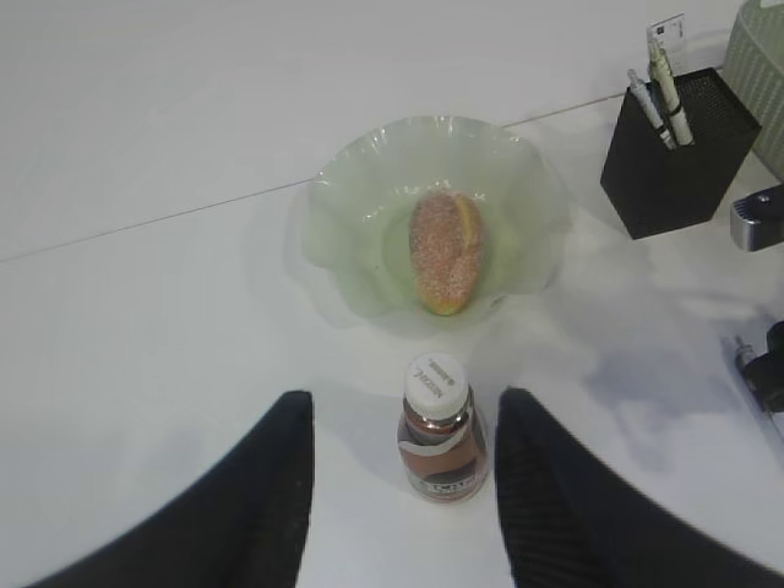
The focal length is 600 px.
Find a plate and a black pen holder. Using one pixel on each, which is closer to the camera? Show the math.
Plate: at (348, 234), depth: about 53.2 cm
Black pen holder: at (675, 154), depth: about 44.3 cm
Depths: 44.3 < 53.2
Answer: black pen holder
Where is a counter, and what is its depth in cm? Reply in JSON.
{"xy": [147, 306], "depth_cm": 54.1}
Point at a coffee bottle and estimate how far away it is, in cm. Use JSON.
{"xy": [441, 430], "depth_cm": 31.5}
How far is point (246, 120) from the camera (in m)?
0.658
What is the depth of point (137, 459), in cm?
46.7
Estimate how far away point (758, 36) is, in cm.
56.4
